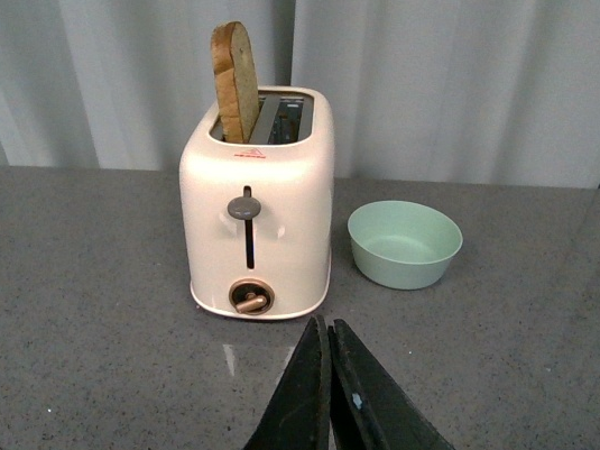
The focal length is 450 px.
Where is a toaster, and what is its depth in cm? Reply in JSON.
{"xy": [257, 199], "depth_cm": 33.6}
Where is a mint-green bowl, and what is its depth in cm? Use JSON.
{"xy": [404, 241], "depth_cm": 53.4}
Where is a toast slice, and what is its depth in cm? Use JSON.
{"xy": [234, 73], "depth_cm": 37.2}
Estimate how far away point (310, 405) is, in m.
0.07
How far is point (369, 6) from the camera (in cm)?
54.9
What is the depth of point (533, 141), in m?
0.64
